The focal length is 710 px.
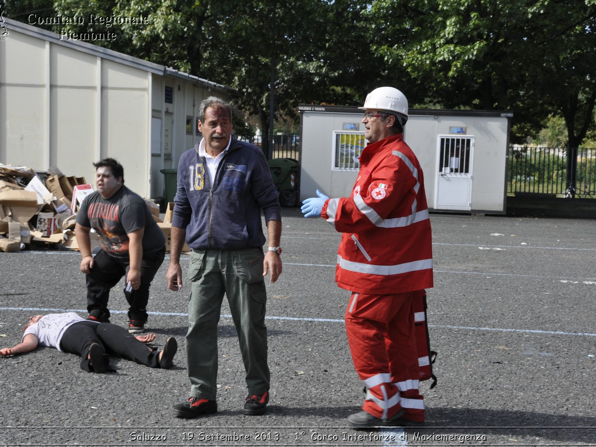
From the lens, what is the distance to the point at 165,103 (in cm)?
1882

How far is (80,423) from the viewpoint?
13.0ft

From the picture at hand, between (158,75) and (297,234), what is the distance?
6.68 metres

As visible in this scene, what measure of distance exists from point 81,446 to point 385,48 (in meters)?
20.0

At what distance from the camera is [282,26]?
977 inches

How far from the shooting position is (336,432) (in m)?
3.93

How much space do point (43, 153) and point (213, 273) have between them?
1506cm

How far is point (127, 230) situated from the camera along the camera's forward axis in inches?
220

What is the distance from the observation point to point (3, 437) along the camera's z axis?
3749 millimetres

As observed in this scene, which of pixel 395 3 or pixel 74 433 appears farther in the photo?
pixel 395 3

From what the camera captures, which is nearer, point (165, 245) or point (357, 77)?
point (165, 245)

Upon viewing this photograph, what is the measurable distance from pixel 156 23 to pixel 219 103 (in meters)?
19.1

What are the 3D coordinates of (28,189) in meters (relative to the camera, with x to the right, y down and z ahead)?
(-4.58, -0.57, 12.06)

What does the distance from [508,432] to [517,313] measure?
11.0 ft

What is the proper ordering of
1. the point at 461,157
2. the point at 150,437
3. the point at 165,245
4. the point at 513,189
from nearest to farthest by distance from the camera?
the point at 150,437 < the point at 165,245 < the point at 461,157 < the point at 513,189

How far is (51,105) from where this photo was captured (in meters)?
17.8

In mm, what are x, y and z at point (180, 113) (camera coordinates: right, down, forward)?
(-3334, -3109, 20038)

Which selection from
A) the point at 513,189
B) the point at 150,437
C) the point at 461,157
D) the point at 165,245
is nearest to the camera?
the point at 150,437

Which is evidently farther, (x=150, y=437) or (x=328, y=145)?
(x=328, y=145)

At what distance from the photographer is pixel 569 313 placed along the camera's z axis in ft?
23.7

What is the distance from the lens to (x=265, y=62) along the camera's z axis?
27773 mm

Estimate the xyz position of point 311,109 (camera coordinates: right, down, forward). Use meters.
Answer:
(0.38, -3.28, 20.36)

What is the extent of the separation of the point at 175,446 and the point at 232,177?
152 centimetres
